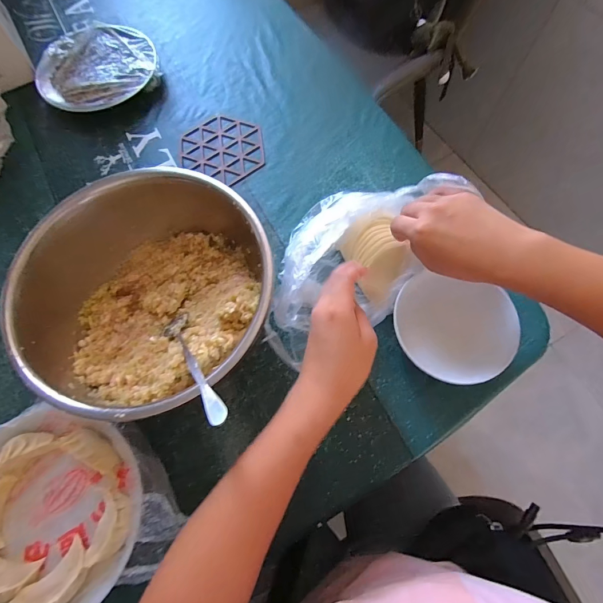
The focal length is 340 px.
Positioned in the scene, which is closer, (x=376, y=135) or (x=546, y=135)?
(x=376, y=135)

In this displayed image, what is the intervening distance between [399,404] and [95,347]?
34.8 cm

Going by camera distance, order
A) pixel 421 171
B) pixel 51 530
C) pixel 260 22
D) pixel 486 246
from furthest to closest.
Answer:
pixel 260 22 > pixel 421 171 > pixel 51 530 > pixel 486 246

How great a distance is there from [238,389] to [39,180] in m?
0.462

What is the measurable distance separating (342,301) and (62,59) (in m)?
0.645

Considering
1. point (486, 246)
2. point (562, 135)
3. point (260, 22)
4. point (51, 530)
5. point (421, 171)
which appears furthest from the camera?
point (562, 135)

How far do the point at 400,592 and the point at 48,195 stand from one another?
65.9cm

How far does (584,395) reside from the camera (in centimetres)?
113.2

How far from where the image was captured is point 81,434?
0.359 m

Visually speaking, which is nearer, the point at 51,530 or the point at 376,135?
the point at 51,530

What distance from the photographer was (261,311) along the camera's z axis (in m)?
0.317

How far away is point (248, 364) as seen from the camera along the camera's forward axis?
1.321ft

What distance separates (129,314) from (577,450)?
4.465 feet

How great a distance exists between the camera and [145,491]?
13.04 inches

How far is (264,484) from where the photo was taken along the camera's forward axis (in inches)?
10.24

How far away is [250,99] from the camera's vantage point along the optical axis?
1.801 feet

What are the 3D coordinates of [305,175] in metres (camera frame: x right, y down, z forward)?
(0.006, -0.184, 0.498)

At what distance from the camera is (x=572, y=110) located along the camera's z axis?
0.988m

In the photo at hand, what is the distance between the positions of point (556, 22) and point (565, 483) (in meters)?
1.328

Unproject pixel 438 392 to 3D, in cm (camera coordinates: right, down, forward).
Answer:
(15.6, 10.4, 38.7)

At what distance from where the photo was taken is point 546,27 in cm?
91.2

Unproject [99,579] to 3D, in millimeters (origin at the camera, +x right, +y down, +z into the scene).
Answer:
(-189, 261, 319)
